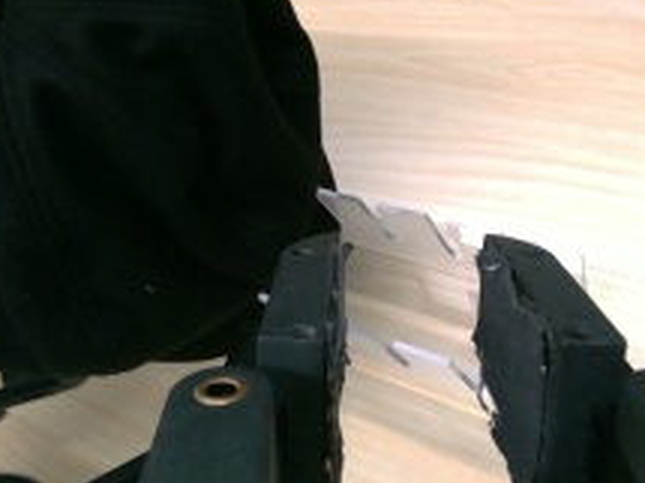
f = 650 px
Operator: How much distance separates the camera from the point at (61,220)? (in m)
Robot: 0.228 m
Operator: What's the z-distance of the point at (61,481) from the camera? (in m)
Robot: 0.408 m
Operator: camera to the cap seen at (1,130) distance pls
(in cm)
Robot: 21.5 cm
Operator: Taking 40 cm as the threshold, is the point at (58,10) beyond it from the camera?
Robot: no
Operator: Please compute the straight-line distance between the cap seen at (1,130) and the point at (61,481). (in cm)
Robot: 27.2 cm
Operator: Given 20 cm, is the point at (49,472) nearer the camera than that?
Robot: no
